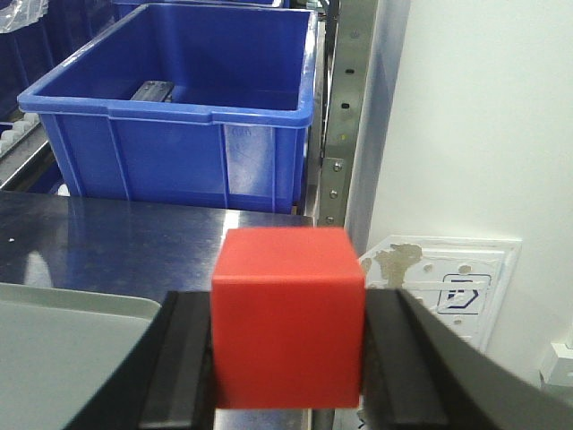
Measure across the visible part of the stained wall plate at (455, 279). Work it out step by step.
True span: about 29.4 cm
Endpoints: (368, 250), (503, 296)
Span in the image = sqrt((503 - 368)^2 + (296 - 250)^2) = 143 px
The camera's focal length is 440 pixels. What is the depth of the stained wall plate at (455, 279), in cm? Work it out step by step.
Depth = focal length * true span / span in the image = 440 * 29.4 / 143 = 90.5 cm
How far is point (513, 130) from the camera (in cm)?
72.8
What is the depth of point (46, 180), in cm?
70.5
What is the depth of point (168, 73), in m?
0.946
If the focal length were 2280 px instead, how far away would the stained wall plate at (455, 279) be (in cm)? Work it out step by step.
Depth = focal length * true span / span in the image = 2280 * 29.4 / 143 = 468.8 cm
